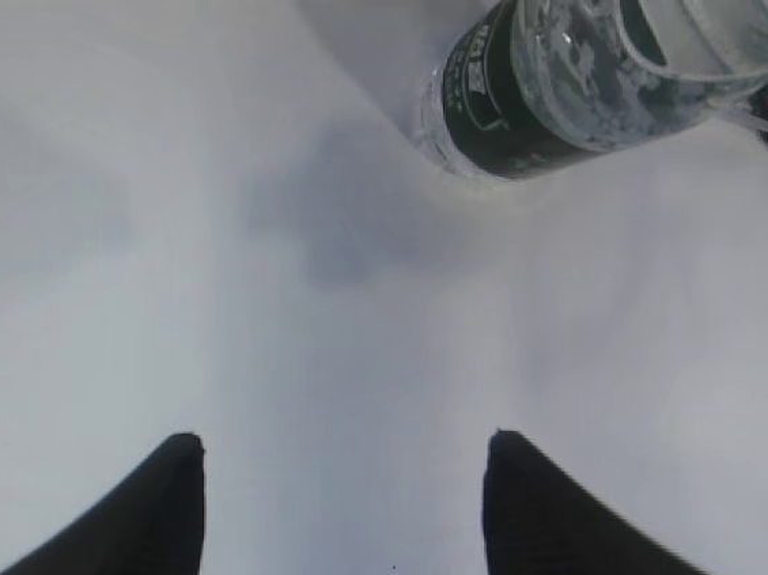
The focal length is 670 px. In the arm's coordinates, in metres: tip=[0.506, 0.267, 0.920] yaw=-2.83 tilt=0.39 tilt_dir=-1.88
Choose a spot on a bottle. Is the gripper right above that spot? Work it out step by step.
Bottle: at (555, 84)
Where the gripper would land: (256, 364)
Error right in the picture ~ 0.069 m
Error up in the picture ~ 0.088 m
Picture right, in the arm's axes = (cos(yaw), sin(yaw)) = (cos(-2.83), sin(-2.83)) = (-0.952, -0.307)
Picture up, in the arm's axes = (-sin(yaw), cos(yaw)) = (0.307, -0.952)
Move = error right * picture right + error up * picture up = 0.069 * (-0.952, -0.307) + 0.088 * (0.307, -0.952) = (-0.039, -0.105) m
Goal = tip + move = (0.506, 0.267) + (-0.039, -0.105) = (0.467, 0.162) m
Distance to move = sqrt((-0.039)**2 + (-0.105)**2) = 0.112 m
Lined up (within 0.02 m)? 0.112 >= 0.02, so no
